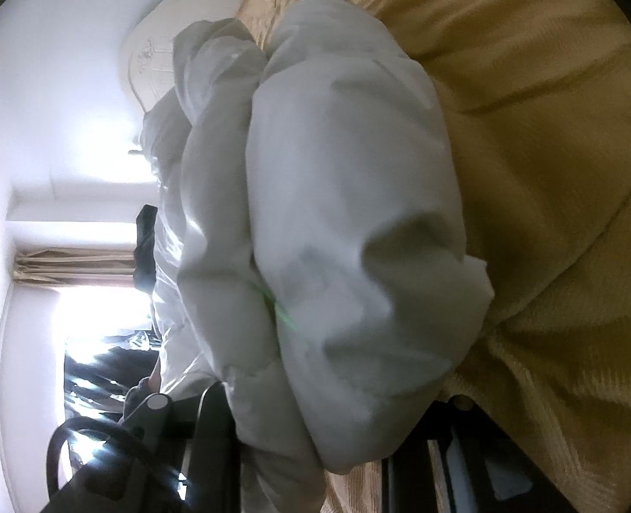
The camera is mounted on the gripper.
is pixel (228,344) behind pixel (146,360) depth-wise
A: Yes
B: No
B
Answer this for the image: pixel (85,309) closer to the camera than pixel (114,376)?
A: No
B: Yes
A
What's the range from the camera to pixel (98,190)?
A: 1.12m
B: 1.60m
B
How far does pixel (520,159) lie from the point of view of this shot?
A: 0.08m
B: 0.13m
A
So how far away from us is pixel (132,246) in this picture?
A: 3.05m
B: 7.70m
C: 1.92m
D: 4.85m
C
If I drew a straight line from pixel (520,159) to pixel (98,190), how long would it be?
A: 4.89m
B: 2.45m
C: 0.62m
D: 1.23m
B
